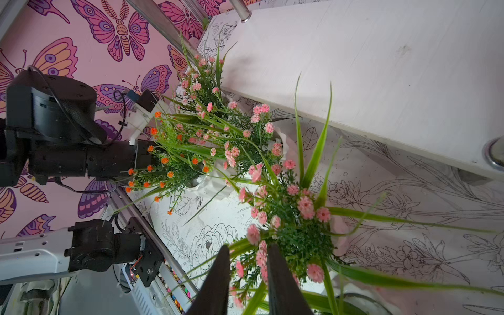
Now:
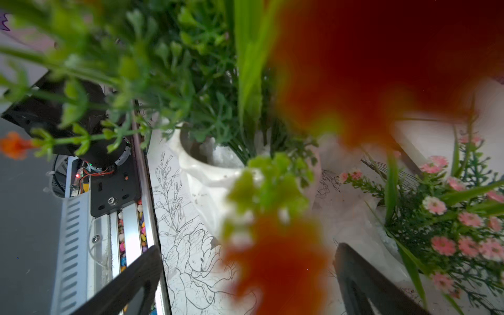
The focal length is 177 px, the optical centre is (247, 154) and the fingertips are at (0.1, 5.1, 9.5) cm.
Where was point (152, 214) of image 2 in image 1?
[174, 260]
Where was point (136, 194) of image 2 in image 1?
[159, 257]
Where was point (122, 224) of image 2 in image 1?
[163, 278]
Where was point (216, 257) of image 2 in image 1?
[212, 252]
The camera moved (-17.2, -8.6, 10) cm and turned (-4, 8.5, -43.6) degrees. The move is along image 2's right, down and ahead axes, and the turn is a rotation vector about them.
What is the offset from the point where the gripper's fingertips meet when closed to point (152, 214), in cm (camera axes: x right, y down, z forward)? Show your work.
Same point in image 1: (174, 260)
Lens distortion: small, but non-square pixels can throw off triangulation
Depth: about 27.7 cm
Right of the camera: about -14.7 cm
Down from the camera: about 8.7 cm
From the fingertips = (right, down, depth) - fingertips = (-14.7, 8.7, 27.7) - (0.1, 5.1, 9.5) = (-14.8, 3.6, 18.2) cm
Between the fingers? no
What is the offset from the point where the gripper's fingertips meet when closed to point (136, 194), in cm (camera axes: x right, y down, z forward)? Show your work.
Same point in image 1: (159, 257)
Lens distortion: small, but non-square pixels can throw off triangulation
Depth: about 28.0 cm
Right of the camera: about -17.5 cm
Down from the camera: about 5.9 cm
From the fingertips = (right, down, depth) - fingertips = (-17.5, 5.9, 28.0) - (0.1, 5.1, 9.5) = (-17.6, 0.8, 18.5) cm
Between the fingers? no
